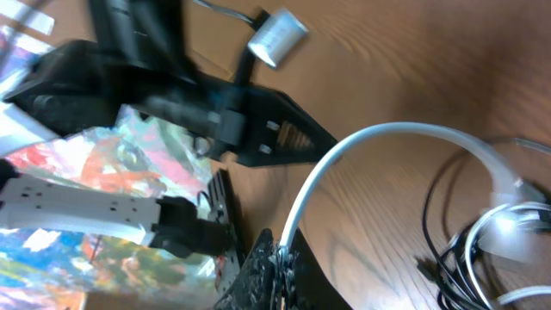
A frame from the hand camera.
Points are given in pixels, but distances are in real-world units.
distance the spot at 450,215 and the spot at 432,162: 0.063 m
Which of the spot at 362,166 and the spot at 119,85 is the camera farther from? the spot at 362,166
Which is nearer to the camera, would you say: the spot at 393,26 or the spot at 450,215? the spot at 450,215
